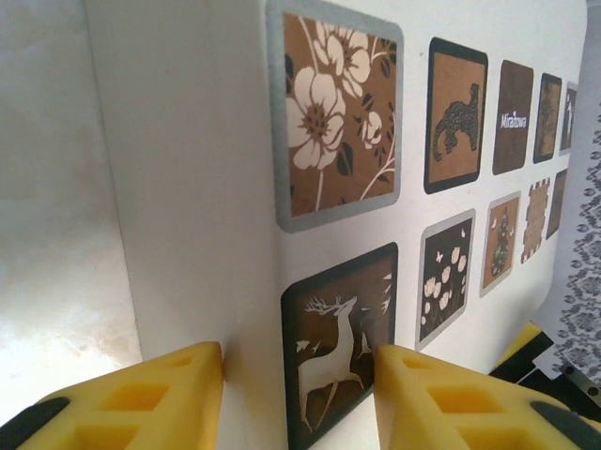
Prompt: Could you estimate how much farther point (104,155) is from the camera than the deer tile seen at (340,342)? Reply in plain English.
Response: Point (104,155) sits 0.036m further back.

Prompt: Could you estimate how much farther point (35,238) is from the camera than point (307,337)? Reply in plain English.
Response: Point (35,238) sits 0.034m further back.

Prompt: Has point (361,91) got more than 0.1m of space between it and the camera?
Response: Nope

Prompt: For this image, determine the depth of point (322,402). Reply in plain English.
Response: Maybe 0.081m.

